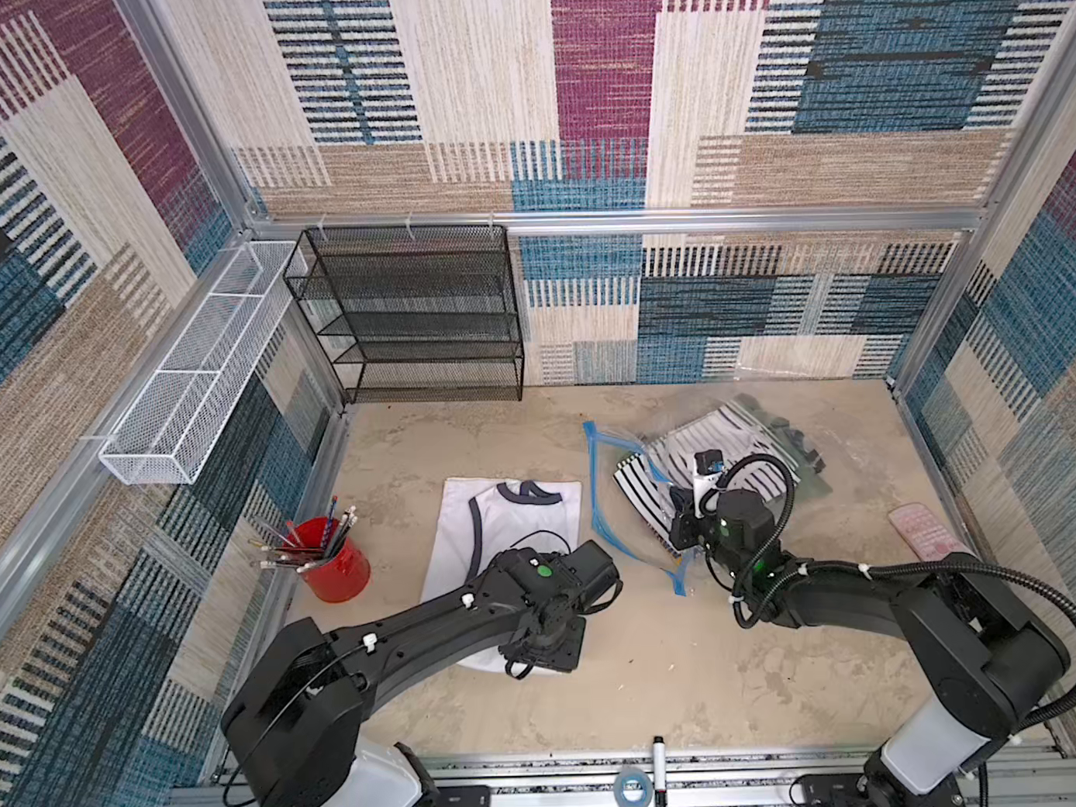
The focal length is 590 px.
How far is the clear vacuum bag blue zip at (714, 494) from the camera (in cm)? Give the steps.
Physical size: about 43.1 cm
Endpoints: (599, 515), (829, 473)
Size in pixels = sqrt((829 - 599)^2 + (515 - 473)^2) = 234 px
Distance from the camera = focal length * physical size / size in pixels = 590 * 43.1 / 234 = 108.7 cm
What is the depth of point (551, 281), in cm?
107.6
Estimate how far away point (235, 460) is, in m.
0.923
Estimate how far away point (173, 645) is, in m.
0.788
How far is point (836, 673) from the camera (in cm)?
86.6
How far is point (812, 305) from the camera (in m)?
1.130
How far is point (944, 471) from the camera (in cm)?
113.3
